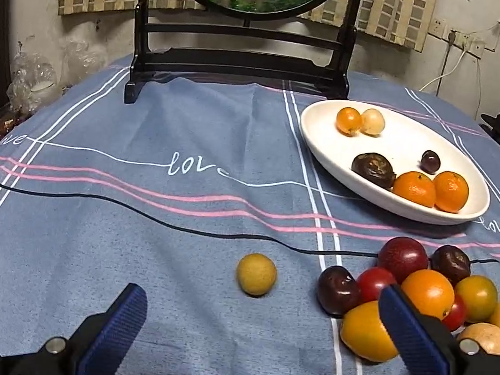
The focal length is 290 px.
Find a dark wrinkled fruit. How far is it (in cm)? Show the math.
Position in the image: (338, 294)
Endpoints: (319, 303), (354, 278)
Apparent size = sqrt((354 - 319)^2 + (303 - 278)^2) = 43 px
True size: about 2.7 cm
Depth = focal length * true size / apparent size = 290 * 2.7 / 43 = 18.2 cm
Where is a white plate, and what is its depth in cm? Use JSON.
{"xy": [404, 141], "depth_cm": 39.0}
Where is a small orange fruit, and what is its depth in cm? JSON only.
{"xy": [414, 187], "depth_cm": 24.1}
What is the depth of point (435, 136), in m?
0.381
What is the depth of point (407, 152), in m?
0.373
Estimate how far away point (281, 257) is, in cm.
20.4
